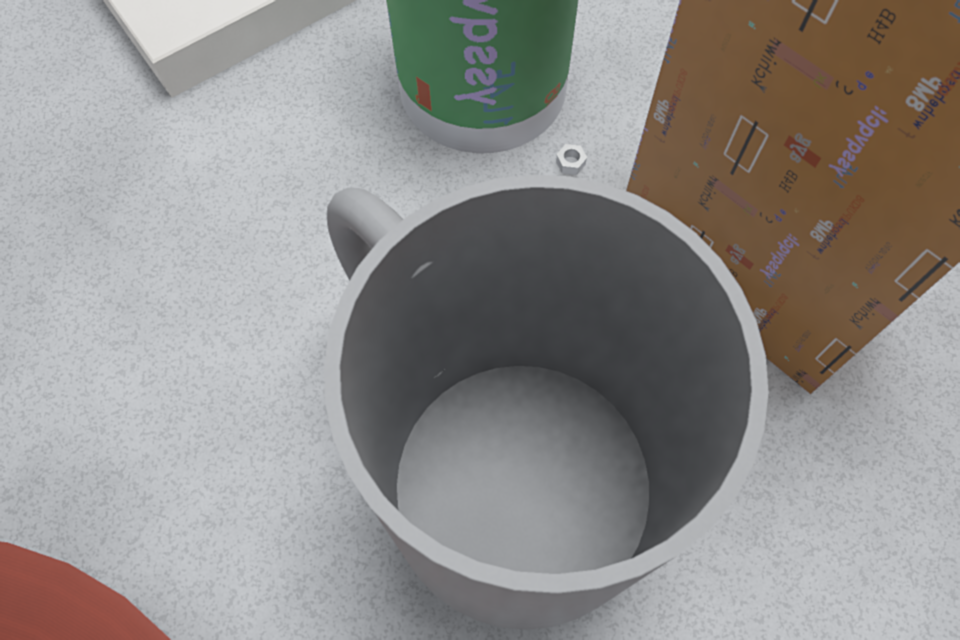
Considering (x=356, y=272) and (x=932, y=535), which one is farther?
(x=932, y=535)

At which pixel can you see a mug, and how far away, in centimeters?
(539, 389), 26.4 centimeters

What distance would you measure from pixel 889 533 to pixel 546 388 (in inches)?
4.44

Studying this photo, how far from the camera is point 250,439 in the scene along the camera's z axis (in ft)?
0.860

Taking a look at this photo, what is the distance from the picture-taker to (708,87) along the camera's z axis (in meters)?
0.204

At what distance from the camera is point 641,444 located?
9.96 inches

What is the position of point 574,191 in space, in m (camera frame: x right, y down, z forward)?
(0.020, -0.027, 0.170)

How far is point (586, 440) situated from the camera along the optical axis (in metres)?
0.257

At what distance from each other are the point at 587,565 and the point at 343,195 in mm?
130

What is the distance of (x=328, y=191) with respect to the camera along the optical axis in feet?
0.983

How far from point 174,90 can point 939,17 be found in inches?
10.37

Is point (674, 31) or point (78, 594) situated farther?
point (78, 594)

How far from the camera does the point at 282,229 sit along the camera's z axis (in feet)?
0.962

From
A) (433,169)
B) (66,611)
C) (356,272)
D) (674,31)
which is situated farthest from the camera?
(433,169)

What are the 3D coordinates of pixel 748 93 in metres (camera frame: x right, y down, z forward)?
(0.064, -0.054, 0.195)

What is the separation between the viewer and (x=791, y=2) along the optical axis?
168 mm

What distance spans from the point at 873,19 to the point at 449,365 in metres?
0.143

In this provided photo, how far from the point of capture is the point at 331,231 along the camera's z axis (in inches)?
8.32
